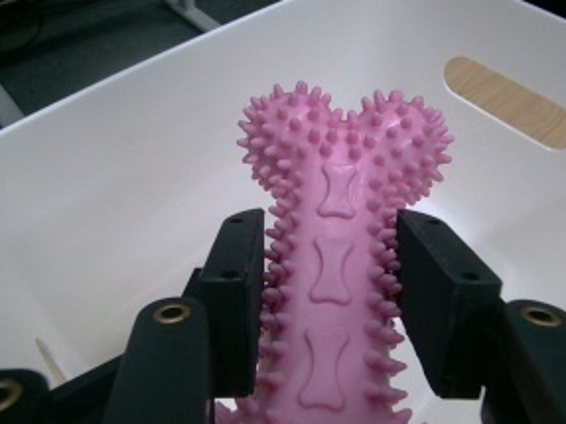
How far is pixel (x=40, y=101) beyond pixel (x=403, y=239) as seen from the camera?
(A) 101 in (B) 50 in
B
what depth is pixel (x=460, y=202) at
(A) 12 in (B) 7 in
A
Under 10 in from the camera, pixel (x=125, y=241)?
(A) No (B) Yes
B
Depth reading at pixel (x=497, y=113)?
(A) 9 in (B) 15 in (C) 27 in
B
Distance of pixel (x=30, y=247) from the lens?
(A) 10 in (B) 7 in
B
